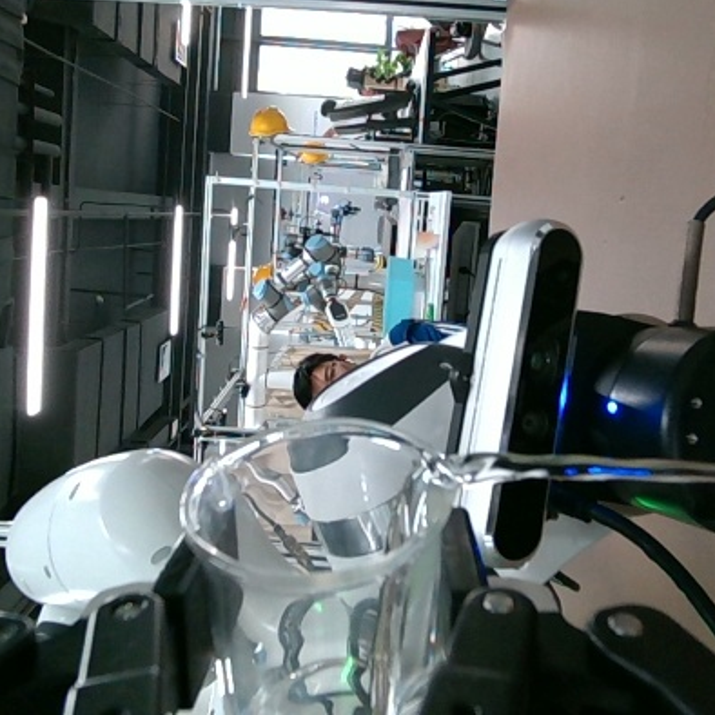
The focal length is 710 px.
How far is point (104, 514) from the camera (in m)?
0.439
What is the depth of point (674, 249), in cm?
56.7
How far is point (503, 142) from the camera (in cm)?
132.9
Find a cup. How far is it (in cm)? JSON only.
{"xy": [313, 525], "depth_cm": 15.7}
